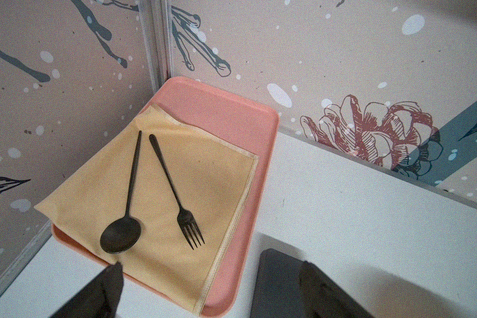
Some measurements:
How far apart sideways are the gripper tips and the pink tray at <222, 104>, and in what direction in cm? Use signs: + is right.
+2.6
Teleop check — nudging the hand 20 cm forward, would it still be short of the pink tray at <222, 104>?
yes
